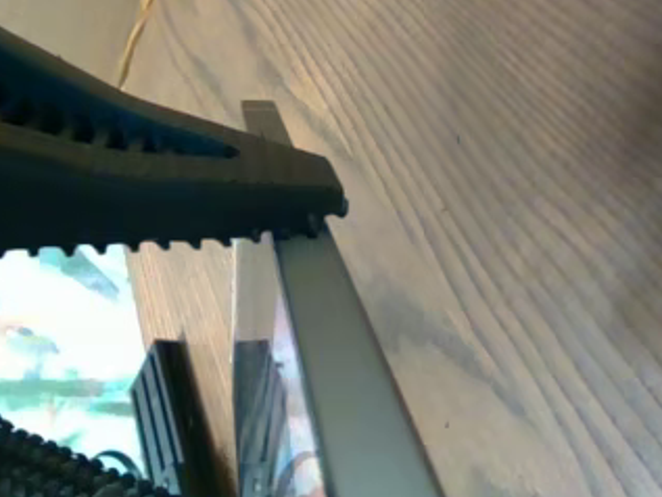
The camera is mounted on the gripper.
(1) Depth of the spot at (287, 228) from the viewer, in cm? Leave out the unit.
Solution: 8.7
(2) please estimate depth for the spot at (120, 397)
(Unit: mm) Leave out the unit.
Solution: 1077
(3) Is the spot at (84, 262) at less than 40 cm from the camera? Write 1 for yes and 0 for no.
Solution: 0
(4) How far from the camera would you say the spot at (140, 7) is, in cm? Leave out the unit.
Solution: 67.5
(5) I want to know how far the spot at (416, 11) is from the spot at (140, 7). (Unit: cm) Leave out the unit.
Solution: 44.7
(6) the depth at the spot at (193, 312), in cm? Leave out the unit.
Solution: 47.0
